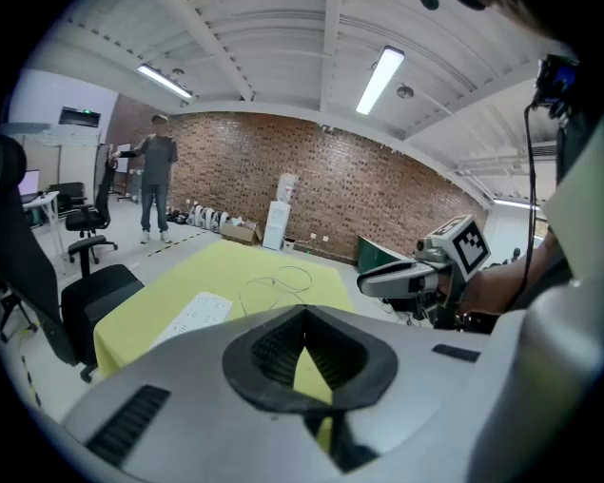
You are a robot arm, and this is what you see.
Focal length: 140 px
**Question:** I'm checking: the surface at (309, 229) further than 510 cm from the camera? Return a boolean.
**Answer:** false

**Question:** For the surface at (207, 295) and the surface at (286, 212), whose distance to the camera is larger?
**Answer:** surface at (286, 212)

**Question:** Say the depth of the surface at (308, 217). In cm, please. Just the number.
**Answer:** 260

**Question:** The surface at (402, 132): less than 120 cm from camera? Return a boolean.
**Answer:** false

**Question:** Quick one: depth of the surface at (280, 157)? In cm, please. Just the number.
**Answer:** 231

